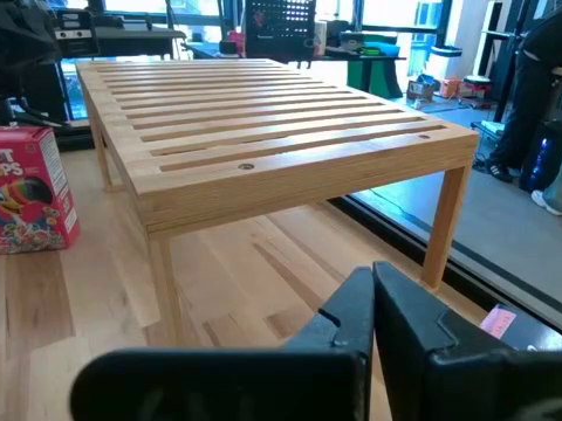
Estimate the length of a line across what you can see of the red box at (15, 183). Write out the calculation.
True size ≈ 12.8 cm
Opposite edges: (11, 127), (22, 252)
Apparent size = sqrt((22 - 11)^2 + (252 - 127)^2) = 125 px
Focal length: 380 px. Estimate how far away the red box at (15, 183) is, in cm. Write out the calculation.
Distance from the camera = focal length * true size / apparent size = 380 * 12.8 / 125 = 38.9 cm
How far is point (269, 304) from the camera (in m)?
0.35
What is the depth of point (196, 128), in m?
0.26
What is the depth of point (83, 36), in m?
0.51
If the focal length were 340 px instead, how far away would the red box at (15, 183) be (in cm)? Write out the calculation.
Distance from the camera = focal length * true size / apparent size = 340 * 12.8 / 125 = 34.8 cm
